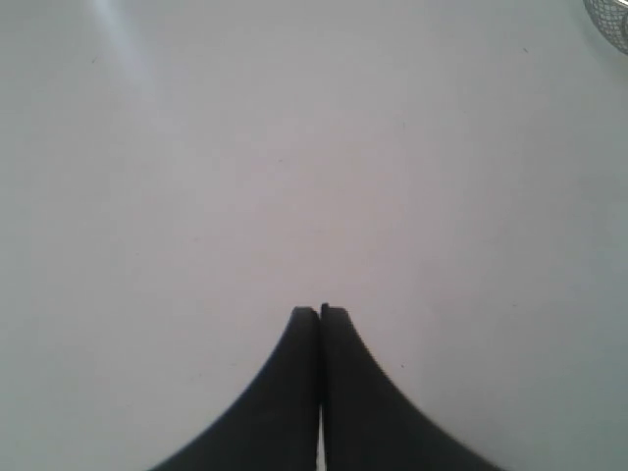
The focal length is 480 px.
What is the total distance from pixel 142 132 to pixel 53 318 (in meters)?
0.155

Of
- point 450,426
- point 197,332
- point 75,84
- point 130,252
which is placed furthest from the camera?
point 75,84

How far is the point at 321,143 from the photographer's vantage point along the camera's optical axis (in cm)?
32.8

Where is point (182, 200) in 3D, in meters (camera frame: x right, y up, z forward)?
(-0.083, 0.008, 0.309)

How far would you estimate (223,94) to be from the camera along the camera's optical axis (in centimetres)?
38.3

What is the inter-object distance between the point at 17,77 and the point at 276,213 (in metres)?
0.316

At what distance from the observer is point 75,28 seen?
1.616ft

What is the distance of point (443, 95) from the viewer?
0.345 m

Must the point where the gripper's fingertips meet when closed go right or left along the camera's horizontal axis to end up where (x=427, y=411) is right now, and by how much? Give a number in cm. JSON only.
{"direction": "right", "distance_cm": 4.7}

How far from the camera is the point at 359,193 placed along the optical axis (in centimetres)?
29.3

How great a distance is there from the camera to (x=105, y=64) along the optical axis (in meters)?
0.438

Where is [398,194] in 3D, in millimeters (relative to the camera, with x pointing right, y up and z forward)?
(52, 11, 289)

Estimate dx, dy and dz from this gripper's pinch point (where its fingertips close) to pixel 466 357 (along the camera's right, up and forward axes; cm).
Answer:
(6.8, -3.3, 9.9)

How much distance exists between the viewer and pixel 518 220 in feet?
0.870

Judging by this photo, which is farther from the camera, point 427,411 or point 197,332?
point 197,332

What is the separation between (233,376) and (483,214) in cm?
15.9

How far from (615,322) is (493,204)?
3.31 inches

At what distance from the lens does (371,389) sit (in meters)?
0.080

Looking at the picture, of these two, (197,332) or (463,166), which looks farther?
(463,166)

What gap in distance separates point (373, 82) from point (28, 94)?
295 millimetres

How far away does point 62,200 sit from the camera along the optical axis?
32.4 centimetres

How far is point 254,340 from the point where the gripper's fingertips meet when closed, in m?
0.126

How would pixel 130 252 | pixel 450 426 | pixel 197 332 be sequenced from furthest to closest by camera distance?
pixel 130 252
pixel 197 332
pixel 450 426

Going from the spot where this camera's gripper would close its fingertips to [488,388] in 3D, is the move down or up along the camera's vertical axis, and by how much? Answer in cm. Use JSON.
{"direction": "down", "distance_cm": 4.3}

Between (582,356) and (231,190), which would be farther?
(231,190)

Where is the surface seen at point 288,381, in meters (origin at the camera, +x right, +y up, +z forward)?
(-0.004, -0.028, 0.082)
